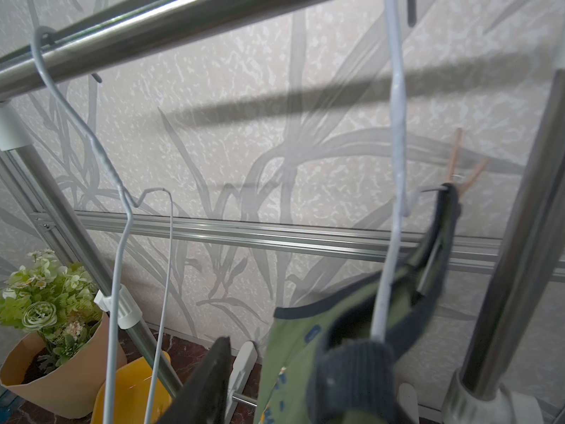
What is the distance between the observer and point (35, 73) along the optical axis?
0.492 ft

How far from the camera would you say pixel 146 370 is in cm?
62.0

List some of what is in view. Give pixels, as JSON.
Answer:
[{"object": "hangers", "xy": [397, 128]}]

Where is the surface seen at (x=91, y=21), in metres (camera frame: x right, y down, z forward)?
(-0.097, -0.090, 0.122)

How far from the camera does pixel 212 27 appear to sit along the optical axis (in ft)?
0.338

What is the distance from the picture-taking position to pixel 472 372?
0.150 metres

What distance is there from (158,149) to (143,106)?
6.9 cm

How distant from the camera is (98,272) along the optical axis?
27.2 cm

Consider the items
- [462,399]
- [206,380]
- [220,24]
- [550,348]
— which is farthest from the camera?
[550,348]

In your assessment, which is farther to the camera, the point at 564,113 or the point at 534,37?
the point at 534,37

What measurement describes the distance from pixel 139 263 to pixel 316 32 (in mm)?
661

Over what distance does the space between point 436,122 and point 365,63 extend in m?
0.103

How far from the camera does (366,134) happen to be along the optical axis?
0.304 m

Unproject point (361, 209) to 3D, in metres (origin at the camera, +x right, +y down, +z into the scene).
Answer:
(0.118, -0.003, 0.356)

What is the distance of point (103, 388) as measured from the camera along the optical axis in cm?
56.6

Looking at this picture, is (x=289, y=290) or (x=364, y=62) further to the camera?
(x=289, y=290)

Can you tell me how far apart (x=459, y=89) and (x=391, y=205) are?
14.5cm

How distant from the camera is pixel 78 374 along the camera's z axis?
0.523 meters
